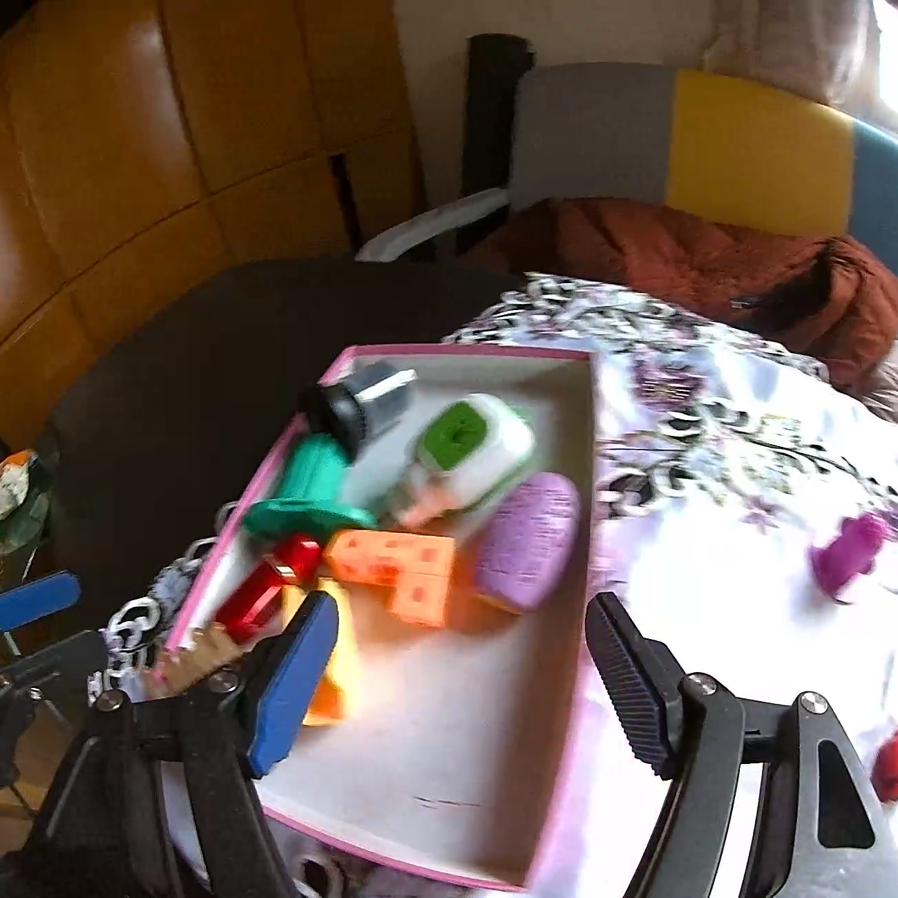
Operator: How wide is the purple toy at <526, 543>, so I know how far to open the claw, in cm?
Robot: 3.9 centimetres
Operator: Tell me the distance from the viewpoint to the purple toy at <526, 543>. I need it in cm.
Robot: 18.7 centimetres
Operator: Report the depth value at the cloth at <610, 241>. I need it in cm.
Robot: 55.6 centimetres
Operator: Estimate depth: the pink-rimmed box. I need it in cm.
Robot: 14.6 centimetres
